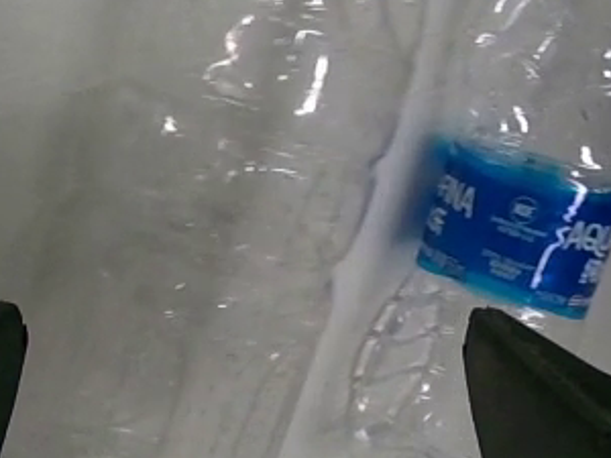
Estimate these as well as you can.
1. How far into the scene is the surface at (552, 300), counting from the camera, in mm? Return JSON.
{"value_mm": 248}
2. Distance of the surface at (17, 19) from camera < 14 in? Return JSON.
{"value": true}
